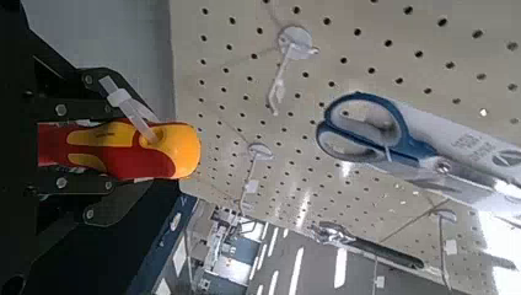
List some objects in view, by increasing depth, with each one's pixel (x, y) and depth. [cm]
blue handled scissors: [358, 127]; 20.4 cm
white pegboard: [460, 62]; 22.9 cm
white pegboard hook: [295, 43]; 25.5 cm
white pegboard hook: [445, 215]; 37.7 cm
white pegboard hook: [258, 151]; 38.8 cm

